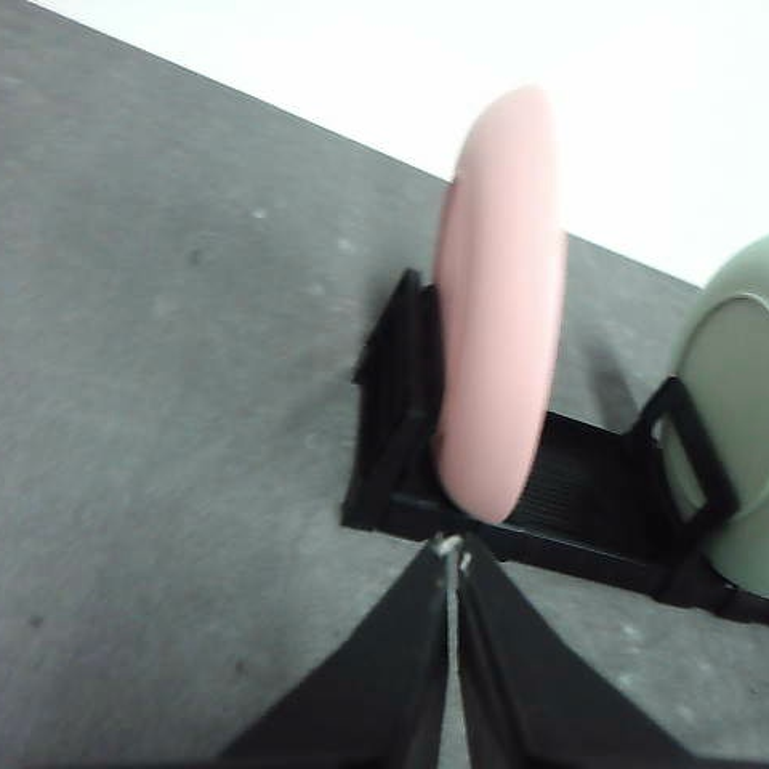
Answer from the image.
The distance separating the pink plate @ (x=497, y=306) from the fingertips is 15.2 centimetres.
